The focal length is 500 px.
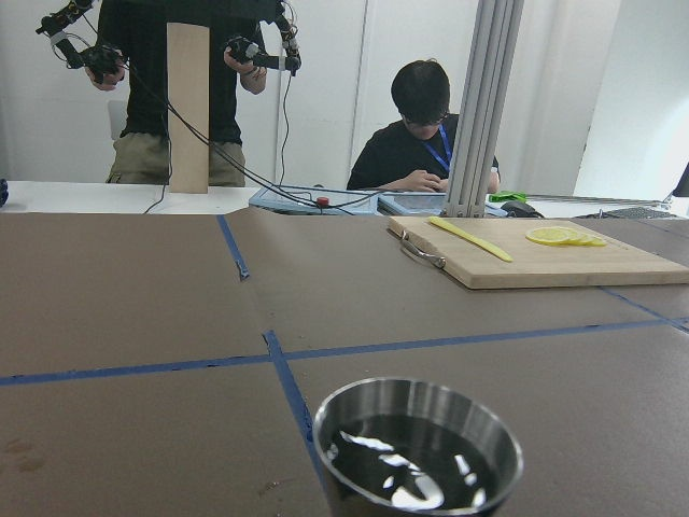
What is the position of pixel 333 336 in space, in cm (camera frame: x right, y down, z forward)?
(-1.0, 6.2, 41.0)

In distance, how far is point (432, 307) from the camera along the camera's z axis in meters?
0.483

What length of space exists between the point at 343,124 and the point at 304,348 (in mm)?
2455

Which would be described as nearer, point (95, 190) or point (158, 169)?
point (95, 190)

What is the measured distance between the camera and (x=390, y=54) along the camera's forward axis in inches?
104.62

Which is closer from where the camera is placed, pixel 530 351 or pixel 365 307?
pixel 530 351

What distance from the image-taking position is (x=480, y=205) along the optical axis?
32.58 inches

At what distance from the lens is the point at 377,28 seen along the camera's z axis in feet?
8.487

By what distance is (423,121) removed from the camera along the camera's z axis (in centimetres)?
175.3

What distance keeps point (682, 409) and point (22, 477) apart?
413mm

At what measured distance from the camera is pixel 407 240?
0.678m

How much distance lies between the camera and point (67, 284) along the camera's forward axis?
0.452m

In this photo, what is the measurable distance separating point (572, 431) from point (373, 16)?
8.589ft

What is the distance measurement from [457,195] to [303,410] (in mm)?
573

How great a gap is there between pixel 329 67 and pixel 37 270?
2332 mm

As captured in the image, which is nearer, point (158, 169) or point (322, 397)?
point (322, 397)

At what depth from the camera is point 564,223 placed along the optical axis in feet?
2.687

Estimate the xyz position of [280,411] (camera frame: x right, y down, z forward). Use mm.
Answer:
(-40, 93, 310)

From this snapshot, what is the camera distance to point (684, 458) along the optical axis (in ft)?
0.997

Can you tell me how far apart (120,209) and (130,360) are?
822 mm

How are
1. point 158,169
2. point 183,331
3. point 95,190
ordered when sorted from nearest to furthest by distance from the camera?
point 183,331 < point 95,190 < point 158,169

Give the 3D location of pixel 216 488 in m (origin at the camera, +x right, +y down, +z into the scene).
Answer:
(-0.063, 0.112, 0.247)

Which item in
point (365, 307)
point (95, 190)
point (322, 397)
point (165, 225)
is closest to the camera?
point (322, 397)
